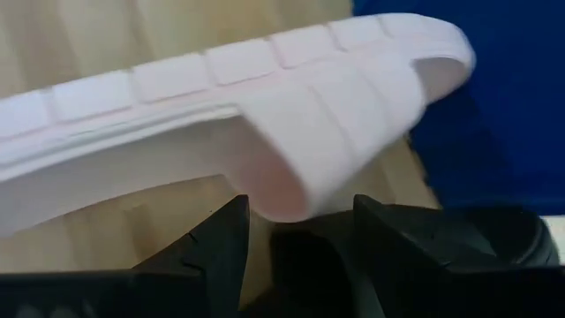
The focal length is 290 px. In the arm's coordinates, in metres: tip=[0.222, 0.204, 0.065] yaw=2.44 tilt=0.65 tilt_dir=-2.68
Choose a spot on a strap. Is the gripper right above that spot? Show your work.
Strap: at (291, 151)
Going straight down, the gripper lands at: (308, 206)
Gap right in the picture ≈ -0.011 m
Gap up in the picture ≈ 0.017 m
Picture right, in the arm's axes = (cos(yaw), sin(yaw)) = (cos(2.44), sin(2.44)) = (-0.764, 0.645)
Picture up, in the arm's axes = (-sin(yaw), cos(yaw)) = (-0.645, -0.764)
Move = gap right × picture right + gap up × picture up = -0.011 × (-0.764, 0.645) + 0.017 × (-0.645, -0.764) = (-0.003, -0.020) m
New position = tip + move = (0.222, 0.204) + (-0.003, -0.020) = (0.219, 0.184) m
Distance to move = √((-0.003)² + (-0.020)²) = 0.02022 m
Lined up (within 0.02 m)? 0.02022 ≥ 0.02, so no
